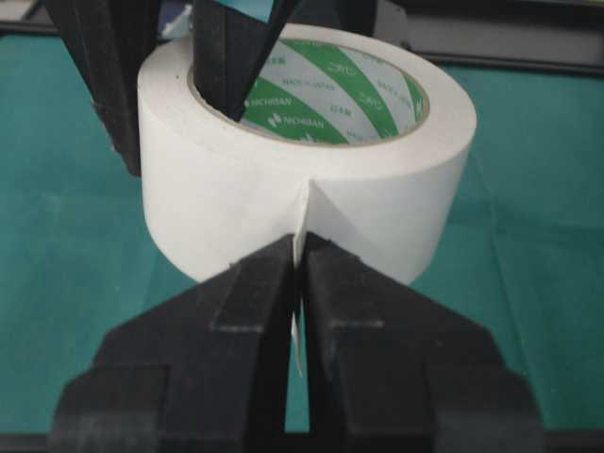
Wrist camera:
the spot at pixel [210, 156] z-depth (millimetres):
148
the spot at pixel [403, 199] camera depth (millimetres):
151
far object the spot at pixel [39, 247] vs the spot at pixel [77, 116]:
spot at pixel [77, 116]
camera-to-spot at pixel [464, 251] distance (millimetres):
462
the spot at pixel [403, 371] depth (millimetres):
79
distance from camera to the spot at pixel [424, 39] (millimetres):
727
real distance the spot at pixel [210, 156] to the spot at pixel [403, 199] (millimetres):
48
